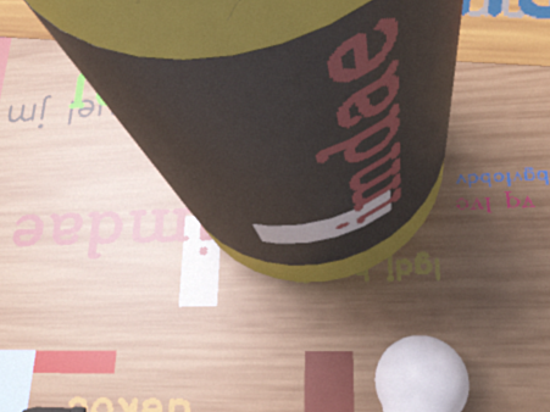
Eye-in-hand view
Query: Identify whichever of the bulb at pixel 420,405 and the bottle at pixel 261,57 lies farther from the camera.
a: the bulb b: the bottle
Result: a: the bulb
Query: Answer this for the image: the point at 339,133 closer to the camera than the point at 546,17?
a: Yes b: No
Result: a: Yes
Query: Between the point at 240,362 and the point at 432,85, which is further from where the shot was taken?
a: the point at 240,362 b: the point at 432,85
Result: a: the point at 240,362
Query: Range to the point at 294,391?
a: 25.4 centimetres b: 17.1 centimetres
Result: b: 17.1 centimetres
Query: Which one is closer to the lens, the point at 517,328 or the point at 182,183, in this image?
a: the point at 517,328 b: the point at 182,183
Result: b: the point at 182,183
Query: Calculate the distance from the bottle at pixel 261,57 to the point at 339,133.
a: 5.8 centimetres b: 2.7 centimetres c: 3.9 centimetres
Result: b: 2.7 centimetres
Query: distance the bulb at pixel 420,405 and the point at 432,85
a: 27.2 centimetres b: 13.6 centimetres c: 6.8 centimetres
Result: c: 6.8 centimetres
